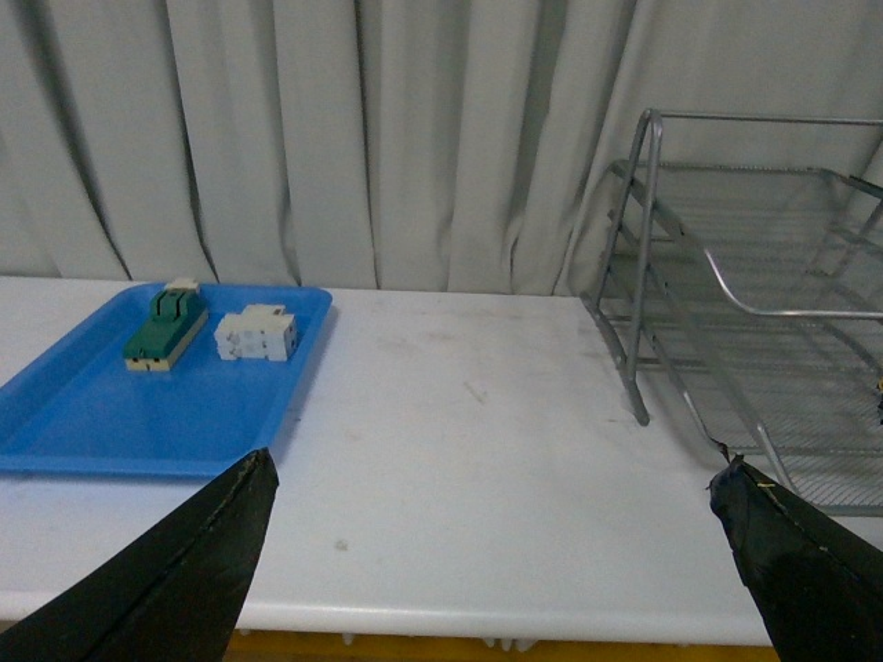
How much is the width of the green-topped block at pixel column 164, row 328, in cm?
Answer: 5.4 centimetres
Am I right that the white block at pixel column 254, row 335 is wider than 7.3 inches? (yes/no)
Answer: no
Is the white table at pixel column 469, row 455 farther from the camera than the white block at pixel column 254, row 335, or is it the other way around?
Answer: the white block
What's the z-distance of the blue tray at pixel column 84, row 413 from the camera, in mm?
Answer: 521 millimetres
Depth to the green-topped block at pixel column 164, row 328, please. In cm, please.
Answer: 59.2 centimetres
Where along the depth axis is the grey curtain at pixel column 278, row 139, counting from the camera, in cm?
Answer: 64.4 centimetres
